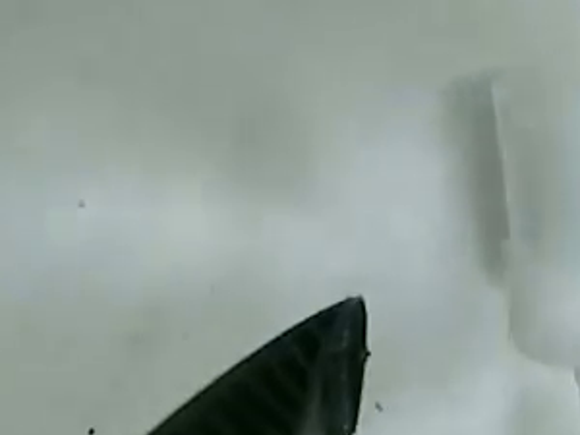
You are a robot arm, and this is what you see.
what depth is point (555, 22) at 5.4 inches
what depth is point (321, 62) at 5.7 inches
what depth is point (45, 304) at 6.7 inches
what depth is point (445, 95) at 5.7 inches
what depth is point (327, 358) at 4.8 inches
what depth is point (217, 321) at 6.5 inches
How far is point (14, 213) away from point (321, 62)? 2.4 inches
